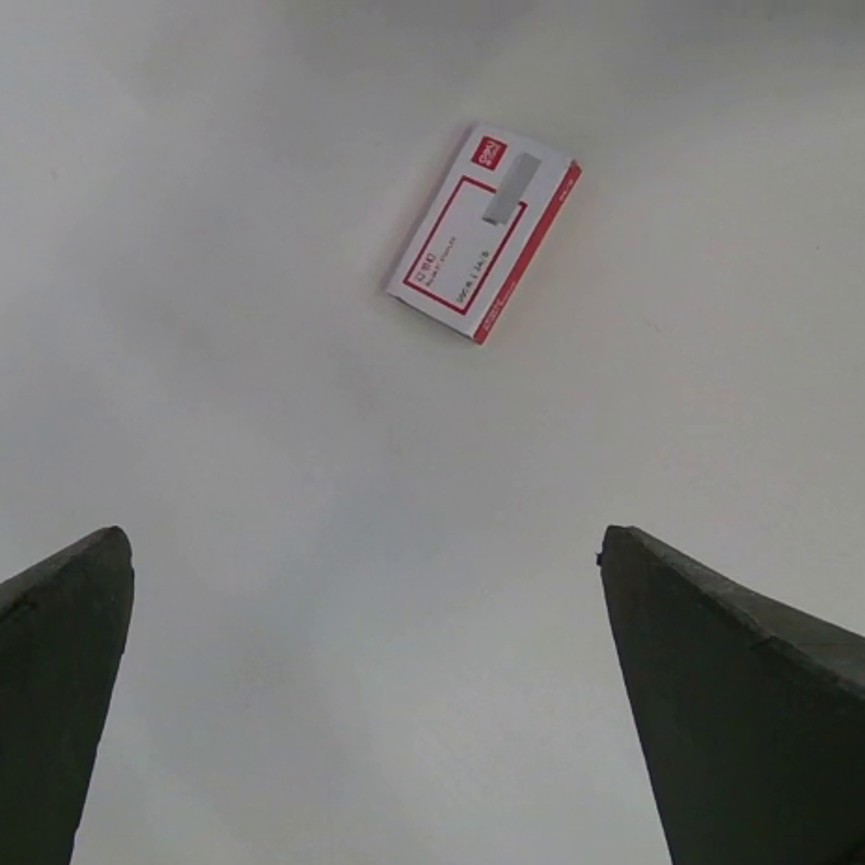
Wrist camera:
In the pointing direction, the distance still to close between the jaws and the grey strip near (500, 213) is 16.1 cm.
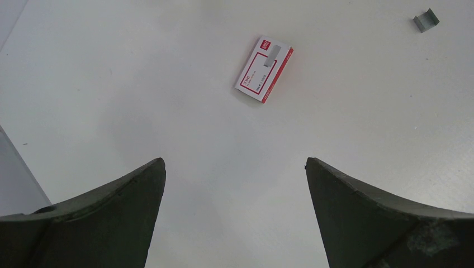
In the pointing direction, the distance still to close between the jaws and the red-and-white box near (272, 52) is 16.5 cm.
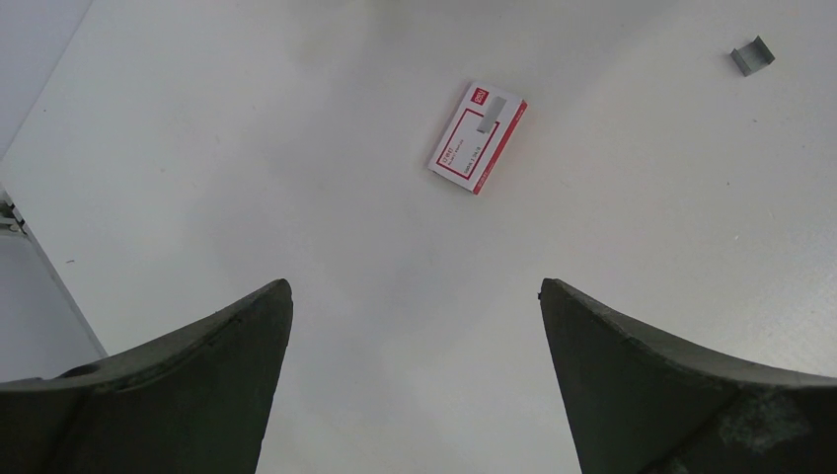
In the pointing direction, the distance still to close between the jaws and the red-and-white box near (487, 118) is 16.5 cm.
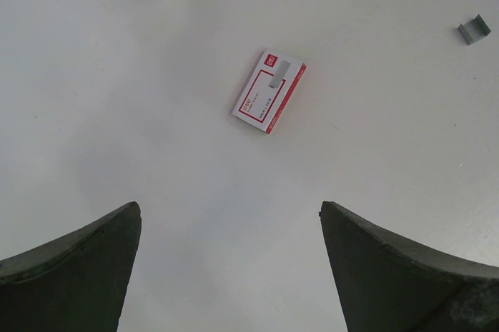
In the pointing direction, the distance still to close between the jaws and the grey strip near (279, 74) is 16.4 cm.
